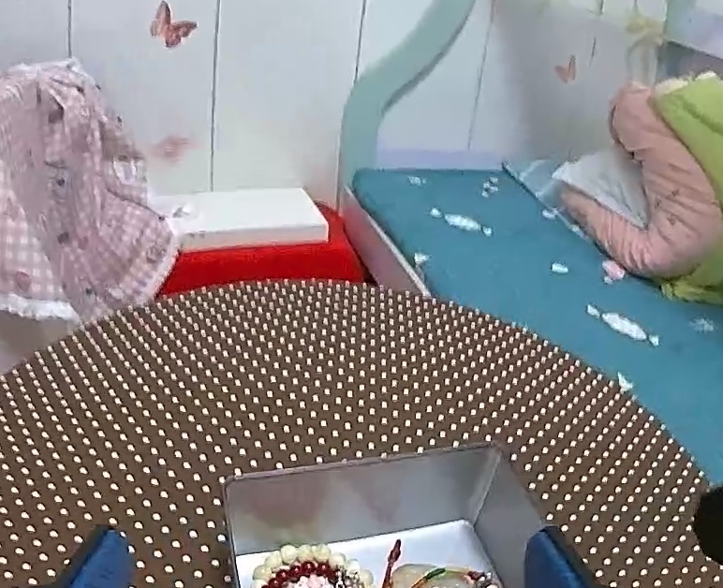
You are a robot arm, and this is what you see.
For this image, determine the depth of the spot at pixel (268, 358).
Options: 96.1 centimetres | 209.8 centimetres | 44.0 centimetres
44.0 centimetres
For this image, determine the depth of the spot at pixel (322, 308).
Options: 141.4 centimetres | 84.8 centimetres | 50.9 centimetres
50.9 centimetres
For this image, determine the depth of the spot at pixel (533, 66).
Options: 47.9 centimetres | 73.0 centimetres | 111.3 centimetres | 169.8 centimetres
169.8 centimetres
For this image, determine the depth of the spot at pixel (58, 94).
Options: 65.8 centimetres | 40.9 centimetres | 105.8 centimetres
105.8 centimetres
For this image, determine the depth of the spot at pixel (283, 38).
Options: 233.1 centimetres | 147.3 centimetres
147.3 centimetres
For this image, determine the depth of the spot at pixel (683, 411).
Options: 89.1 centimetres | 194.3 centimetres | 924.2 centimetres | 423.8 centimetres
89.1 centimetres
